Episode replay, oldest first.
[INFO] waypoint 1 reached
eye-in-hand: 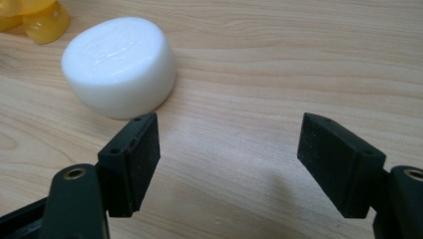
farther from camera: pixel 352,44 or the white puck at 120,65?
Of pixel 352,44 and the white puck at 120,65, the camera is farther from pixel 352,44.
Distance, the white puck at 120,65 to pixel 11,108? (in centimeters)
The distance separating the white puck at 120,65 and pixel 11,108 is roughly 10.1 cm.
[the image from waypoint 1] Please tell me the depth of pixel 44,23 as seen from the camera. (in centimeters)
Pixel 44,23 sits 18.3 cm from the camera.
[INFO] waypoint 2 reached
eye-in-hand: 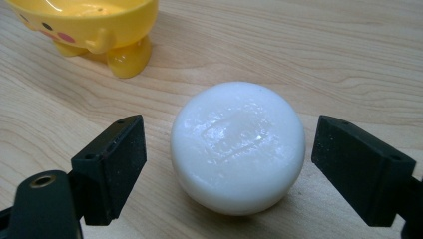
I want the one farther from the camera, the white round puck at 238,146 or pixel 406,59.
Comparing pixel 406,59 and the white round puck at 238,146, the more distant object is pixel 406,59.
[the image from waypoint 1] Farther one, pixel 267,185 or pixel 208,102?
Between pixel 208,102 and pixel 267,185, the one that lies farther from the camera is pixel 208,102.
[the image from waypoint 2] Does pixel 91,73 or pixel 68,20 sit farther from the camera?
Of the two, pixel 91,73 and pixel 68,20, the farther is pixel 91,73.
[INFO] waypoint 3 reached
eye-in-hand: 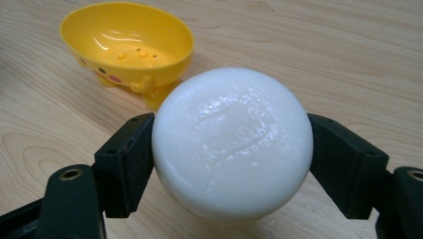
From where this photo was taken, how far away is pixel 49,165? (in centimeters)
The camera sees pixel 49,165 at a depth of 17.1 cm.
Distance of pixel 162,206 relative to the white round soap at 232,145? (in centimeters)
The distance from the white round soap at 232,145 to pixel 162,206 is 9.9 cm.
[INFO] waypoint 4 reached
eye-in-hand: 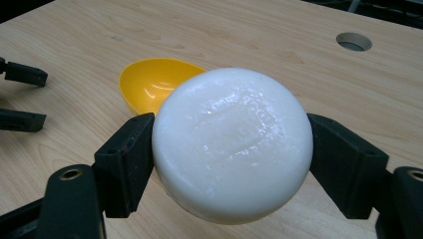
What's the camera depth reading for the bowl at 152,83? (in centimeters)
The estimated depth of the bowl at 152,83 from the camera is 23.6 cm.
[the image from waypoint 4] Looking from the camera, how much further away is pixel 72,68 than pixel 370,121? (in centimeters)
Relative to pixel 370,121, pixel 72,68 is further back by 7.7 cm.
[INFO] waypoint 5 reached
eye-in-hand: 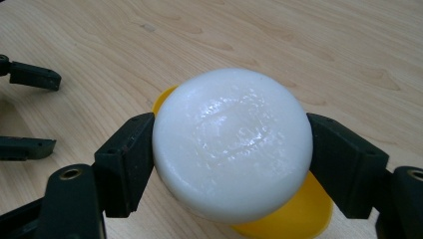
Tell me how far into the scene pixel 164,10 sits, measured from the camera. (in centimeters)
The depth of pixel 164,10 is 29.9 cm.
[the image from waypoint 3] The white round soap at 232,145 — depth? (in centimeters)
The camera sees the white round soap at 232,145 at a depth of 7.7 cm.
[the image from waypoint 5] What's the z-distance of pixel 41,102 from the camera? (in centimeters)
Relative to the camera, pixel 41,102 sits at a depth of 23.0 cm.
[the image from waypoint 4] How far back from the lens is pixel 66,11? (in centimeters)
The camera depth at pixel 66,11 is 42.1 cm.
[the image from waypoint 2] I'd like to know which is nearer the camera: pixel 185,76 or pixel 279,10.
Between pixel 279,10 and pixel 185,76, the nearer to the camera turns out to be pixel 185,76.
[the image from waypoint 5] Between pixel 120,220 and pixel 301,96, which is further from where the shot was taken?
Of the pair pixel 301,96 and pixel 120,220, the one farther out is pixel 301,96.
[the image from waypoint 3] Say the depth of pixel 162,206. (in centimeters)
The camera sees pixel 162,206 at a depth of 15.0 cm.
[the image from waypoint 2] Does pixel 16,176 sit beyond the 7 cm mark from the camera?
Yes
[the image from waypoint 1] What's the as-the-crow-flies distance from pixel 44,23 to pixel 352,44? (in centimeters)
Straight-line distance, pixel 44,23 to pixel 352,44: 25.6 cm.
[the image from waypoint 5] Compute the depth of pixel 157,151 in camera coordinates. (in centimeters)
Looking through the camera, pixel 157,151 is about 8.2 cm away.
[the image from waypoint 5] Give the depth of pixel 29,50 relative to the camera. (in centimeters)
As far as I can tell, pixel 29,50 is 27.4 cm from the camera.
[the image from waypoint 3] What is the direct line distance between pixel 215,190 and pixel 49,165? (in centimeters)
The distance of pixel 215,190 from pixel 49,165 is about 16.4 cm.
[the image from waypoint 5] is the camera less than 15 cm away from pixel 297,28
No
